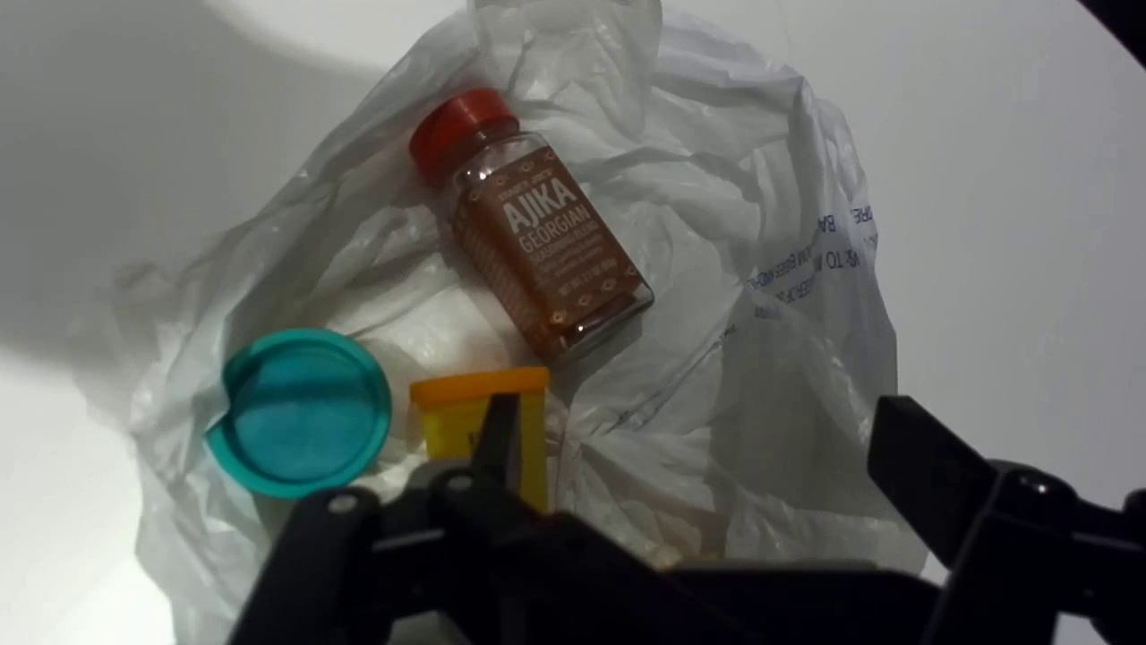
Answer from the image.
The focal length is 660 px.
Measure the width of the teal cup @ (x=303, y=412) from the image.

4.6 centimeters

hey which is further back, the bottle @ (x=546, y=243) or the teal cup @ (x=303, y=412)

The bottle

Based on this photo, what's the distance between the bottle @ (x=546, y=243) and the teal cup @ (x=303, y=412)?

9.7 centimeters

